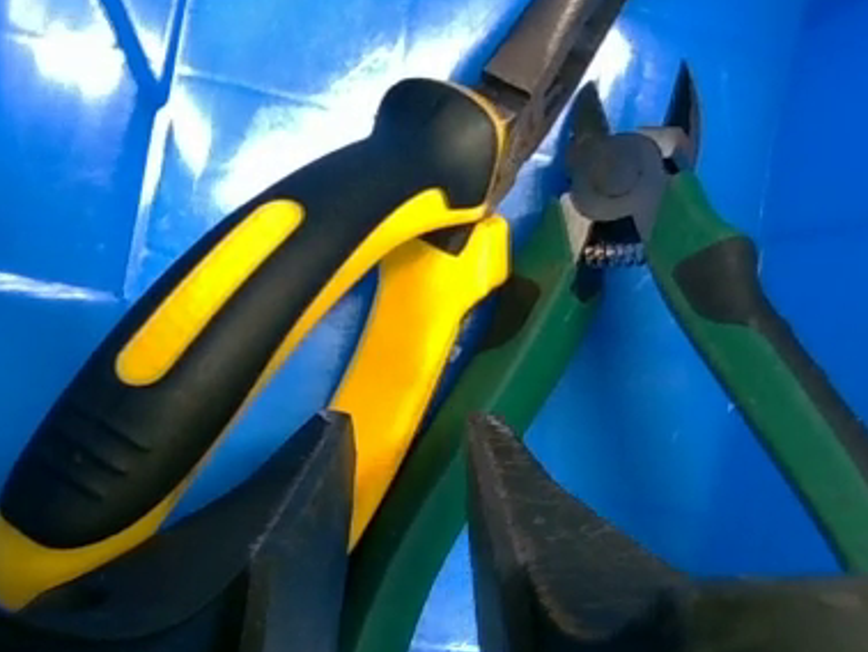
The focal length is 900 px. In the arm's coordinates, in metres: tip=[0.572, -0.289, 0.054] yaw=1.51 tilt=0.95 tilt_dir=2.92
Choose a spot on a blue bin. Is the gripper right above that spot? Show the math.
Blue bin: at (26, 17)
Where the gripper would land: (400, 424)
Offset right in the image ~ -0.065 m
Offset up in the image ~ 0.072 m
Image right, in the arm's axes = (cos(yaw), sin(yaw)) = (cos(1.51), sin(1.51)) = (0.061, 0.998)
Image up, in the arm's axes = (-sin(yaw), cos(yaw)) = (-0.998, 0.061)
Move = offset right * image right + offset up * image up = -0.065 * (0.061, 0.998) + 0.072 * (-0.998, 0.061) = (-0.076, -0.060) m
Goal = tip + move = (0.572, -0.289) + (-0.076, -0.060) = (0.496, -0.349) m
Distance to move = sqrt((-0.076)**2 + (-0.060)**2) = 0.097 m
Lined up (within 0.02 m)? 0.097 >= 0.02, so no
